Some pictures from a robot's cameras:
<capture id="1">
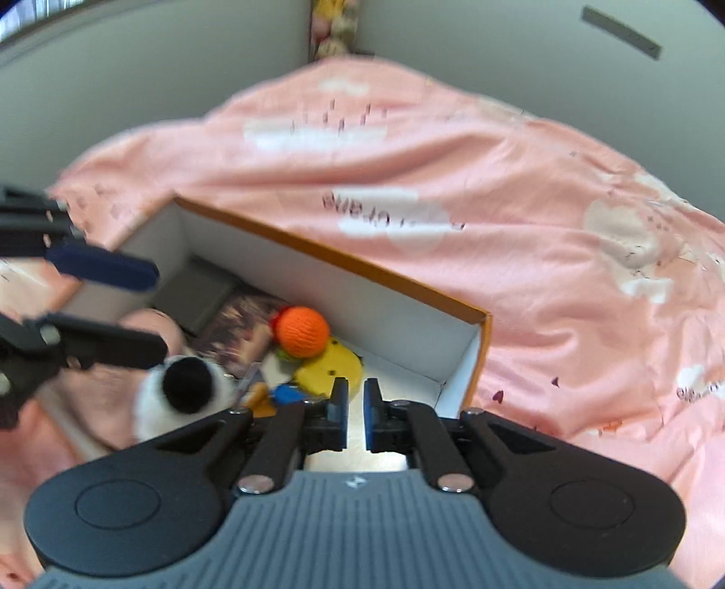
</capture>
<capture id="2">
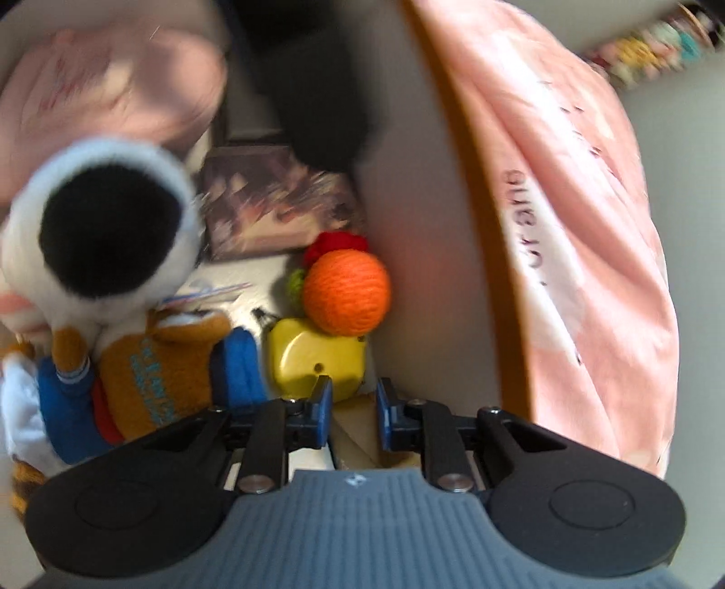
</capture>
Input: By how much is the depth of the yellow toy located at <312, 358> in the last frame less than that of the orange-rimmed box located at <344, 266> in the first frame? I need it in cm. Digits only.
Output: 3.6
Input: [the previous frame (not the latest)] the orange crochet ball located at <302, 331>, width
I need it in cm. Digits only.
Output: 4.5
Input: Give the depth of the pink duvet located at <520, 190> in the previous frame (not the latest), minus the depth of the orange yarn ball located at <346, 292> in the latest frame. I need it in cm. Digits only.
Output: 18.2
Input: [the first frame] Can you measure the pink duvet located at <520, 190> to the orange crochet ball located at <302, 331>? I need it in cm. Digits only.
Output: 30.5
